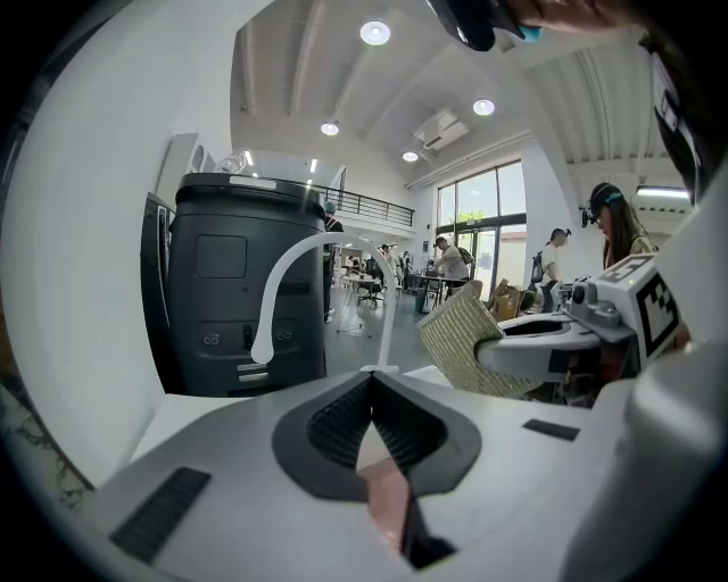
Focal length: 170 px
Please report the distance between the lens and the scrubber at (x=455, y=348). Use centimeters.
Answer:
14.7 centimeters
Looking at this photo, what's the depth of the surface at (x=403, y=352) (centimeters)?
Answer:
187.4 centimeters
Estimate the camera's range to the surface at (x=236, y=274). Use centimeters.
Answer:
43.4 centimeters
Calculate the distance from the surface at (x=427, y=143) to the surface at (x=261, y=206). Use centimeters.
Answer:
590.4 centimeters
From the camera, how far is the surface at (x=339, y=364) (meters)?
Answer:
1.465 meters
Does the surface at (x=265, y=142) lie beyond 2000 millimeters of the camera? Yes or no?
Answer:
yes
